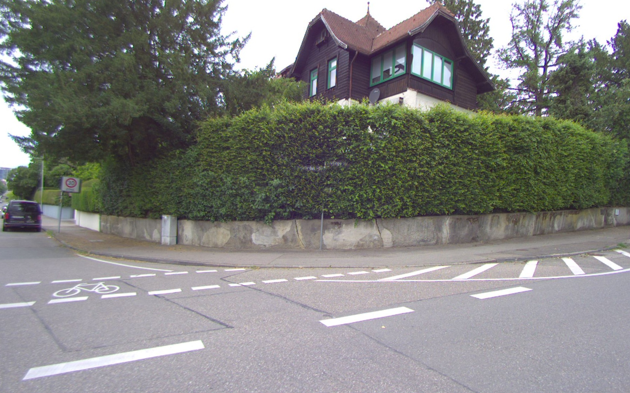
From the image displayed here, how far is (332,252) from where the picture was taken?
36.0ft

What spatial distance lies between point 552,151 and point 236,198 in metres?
13.0

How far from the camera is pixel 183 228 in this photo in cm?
1430

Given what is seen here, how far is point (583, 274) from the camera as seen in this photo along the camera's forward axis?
7628 mm

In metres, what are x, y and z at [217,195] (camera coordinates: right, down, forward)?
(-3.58, -0.03, 12.84)

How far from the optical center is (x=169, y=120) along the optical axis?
13.1 m

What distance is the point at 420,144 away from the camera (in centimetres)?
1156

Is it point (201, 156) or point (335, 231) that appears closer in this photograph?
point (335, 231)

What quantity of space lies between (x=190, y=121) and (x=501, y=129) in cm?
1201

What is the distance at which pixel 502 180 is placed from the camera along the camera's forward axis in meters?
13.2

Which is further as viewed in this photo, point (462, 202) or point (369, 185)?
point (462, 202)

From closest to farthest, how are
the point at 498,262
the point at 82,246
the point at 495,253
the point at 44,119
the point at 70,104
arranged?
1. the point at 498,262
2. the point at 495,253
3. the point at 70,104
4. the point at 44,119
5. the point at 82,246

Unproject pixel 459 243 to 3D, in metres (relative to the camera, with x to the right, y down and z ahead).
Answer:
(5.16, 1.61, 12.21)

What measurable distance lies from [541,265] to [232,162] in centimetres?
993

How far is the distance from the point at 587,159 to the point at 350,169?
12.8m

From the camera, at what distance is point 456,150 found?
12.2m

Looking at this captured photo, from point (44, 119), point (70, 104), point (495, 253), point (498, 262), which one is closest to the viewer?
point (498, 262)

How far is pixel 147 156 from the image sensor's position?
1704 centimetres

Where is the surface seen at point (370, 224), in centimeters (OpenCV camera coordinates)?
(193, 93, 1189)

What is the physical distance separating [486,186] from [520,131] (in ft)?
8.37

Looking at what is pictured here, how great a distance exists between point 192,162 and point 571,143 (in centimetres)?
1614

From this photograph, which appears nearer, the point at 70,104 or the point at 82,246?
the point at 70,104

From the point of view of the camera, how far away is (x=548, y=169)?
14.5 metres
